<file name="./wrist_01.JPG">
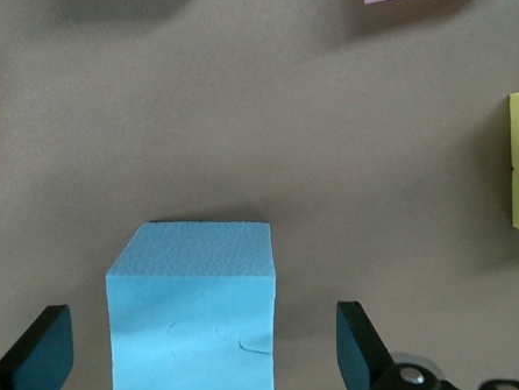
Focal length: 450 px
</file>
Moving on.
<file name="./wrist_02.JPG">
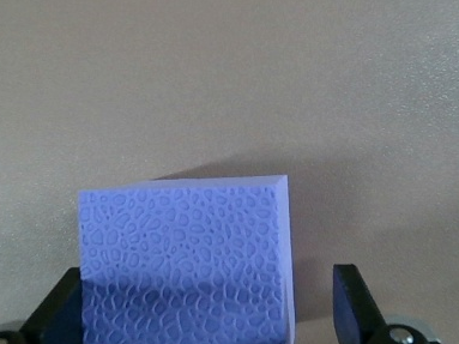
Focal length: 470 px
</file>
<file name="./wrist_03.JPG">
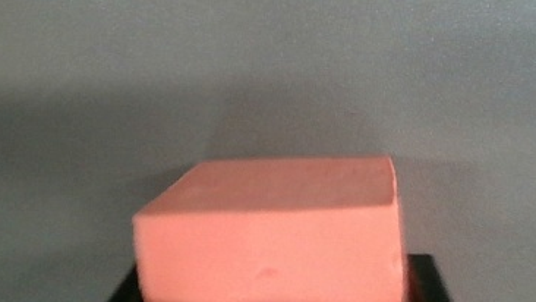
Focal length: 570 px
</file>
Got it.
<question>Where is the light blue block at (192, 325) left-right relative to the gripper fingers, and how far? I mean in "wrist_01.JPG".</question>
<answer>Around 0.4 centimeters left.</answer>
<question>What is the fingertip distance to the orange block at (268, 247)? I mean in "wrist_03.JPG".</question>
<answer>4.6 centimeters in a straight line.</answer>
